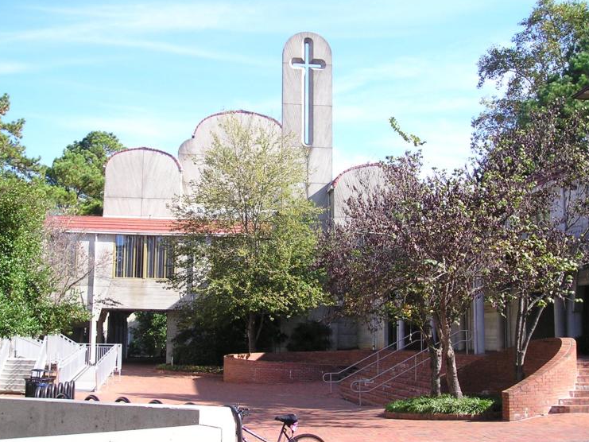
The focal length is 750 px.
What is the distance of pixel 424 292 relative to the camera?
15.0 m

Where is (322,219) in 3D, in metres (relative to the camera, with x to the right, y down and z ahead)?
(1.36, -0.10, 36.79)

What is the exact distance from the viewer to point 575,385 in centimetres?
1664

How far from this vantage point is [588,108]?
26.7 meters

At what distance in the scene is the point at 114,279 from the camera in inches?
1356

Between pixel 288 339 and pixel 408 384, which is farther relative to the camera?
pixel 288 339

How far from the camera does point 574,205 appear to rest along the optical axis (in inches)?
717

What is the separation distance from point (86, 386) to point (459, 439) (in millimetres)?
13952

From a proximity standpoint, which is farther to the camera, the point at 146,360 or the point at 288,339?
the point at 146,360

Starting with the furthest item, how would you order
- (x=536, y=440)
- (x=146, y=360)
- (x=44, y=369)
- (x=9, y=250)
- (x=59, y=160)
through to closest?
1. (x=59, y=160)
2. (x=146, y=360)
3. (x=44, y=369)
4. (x=9, y=250)
5. (x=536, y=440)

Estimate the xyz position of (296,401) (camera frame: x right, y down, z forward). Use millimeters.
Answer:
(65, 5070, 21072)

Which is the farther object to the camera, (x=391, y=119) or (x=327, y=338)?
(x=327, y=338)

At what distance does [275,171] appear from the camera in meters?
30.7

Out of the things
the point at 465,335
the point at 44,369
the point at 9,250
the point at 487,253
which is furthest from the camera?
the point at 465,335

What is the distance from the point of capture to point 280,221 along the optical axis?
3006 cm

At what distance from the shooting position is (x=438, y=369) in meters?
17.2

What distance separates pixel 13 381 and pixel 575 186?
16629 millimetres

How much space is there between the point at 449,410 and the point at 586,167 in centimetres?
617

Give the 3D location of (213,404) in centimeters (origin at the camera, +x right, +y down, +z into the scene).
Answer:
(-209, 472, 1922)

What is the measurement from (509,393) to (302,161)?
65.0 ft

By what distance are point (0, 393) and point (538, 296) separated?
1536 centimetres

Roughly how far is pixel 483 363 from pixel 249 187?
13144 millimetres

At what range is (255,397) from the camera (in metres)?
22.0
